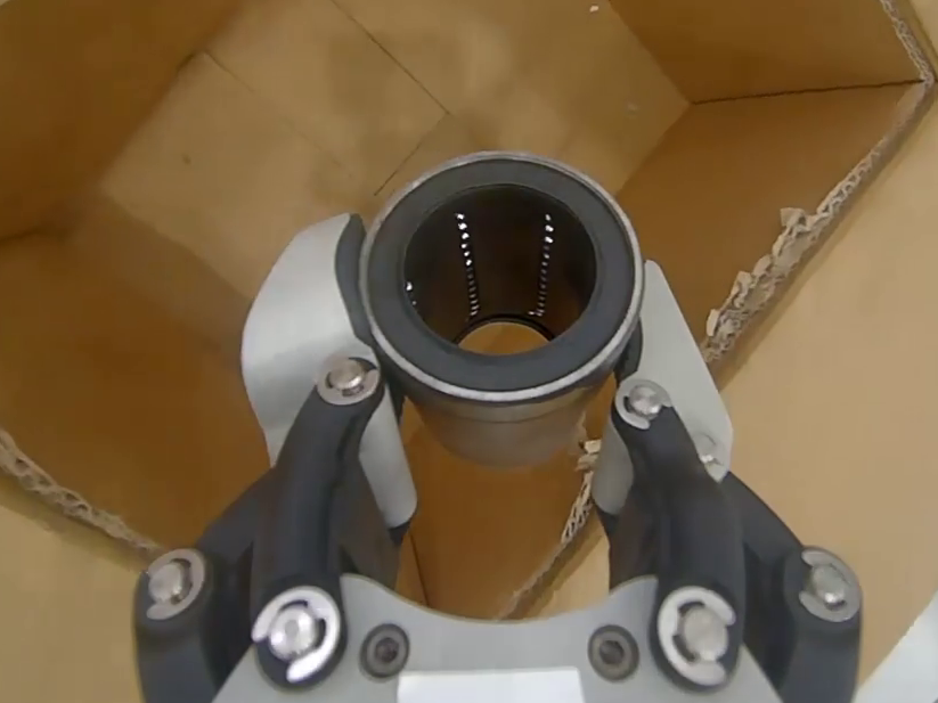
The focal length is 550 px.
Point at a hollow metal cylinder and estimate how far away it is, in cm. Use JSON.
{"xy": [521, 244], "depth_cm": 12.5}
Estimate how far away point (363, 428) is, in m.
0.088
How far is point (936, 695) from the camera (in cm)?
30.5
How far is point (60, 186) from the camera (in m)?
0.227
